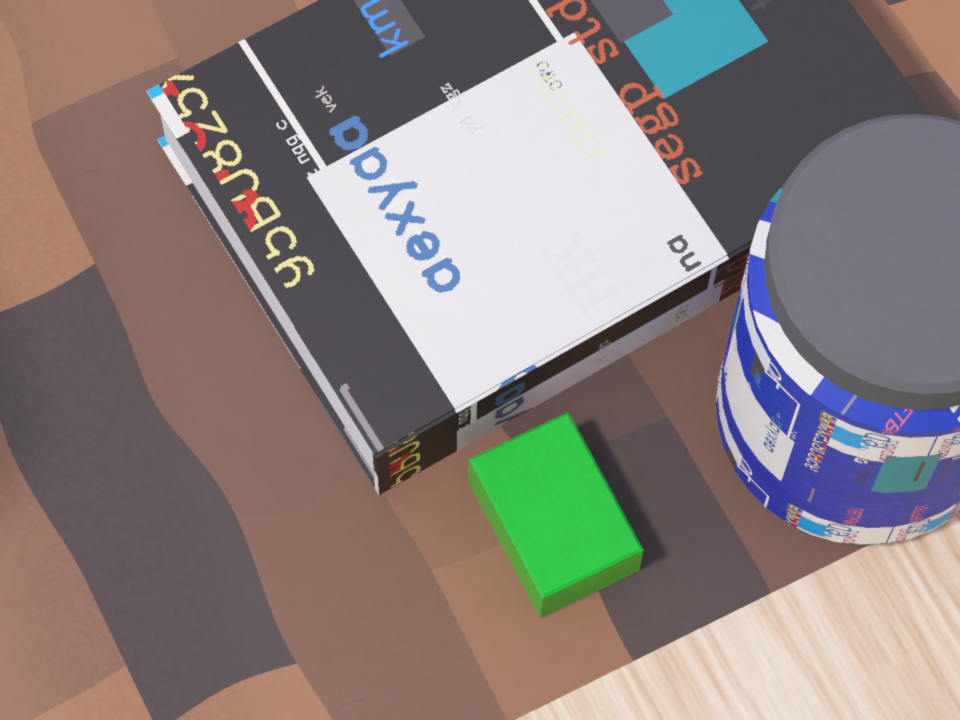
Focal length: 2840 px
* **sensor-to-book located at x=503, y=186 distance:** 30.5 inches
* **point x=724, y=251 observed depth:** 30.3 inches
* **the block located at x=554, y=515 distance from lens:** 29.7 inches
* **depth to point x=518, y=594:** 30.2 inches
* **the block located at x=554, y=515 distance from point x=724, y=251:** 3.4 inches
* **distance from the book located at x=503, y=186 to point x=386, y=95:** 1.7 inches
* **3D dist point x=575, y=271 to point x=723, y=306:** 2.1 inches
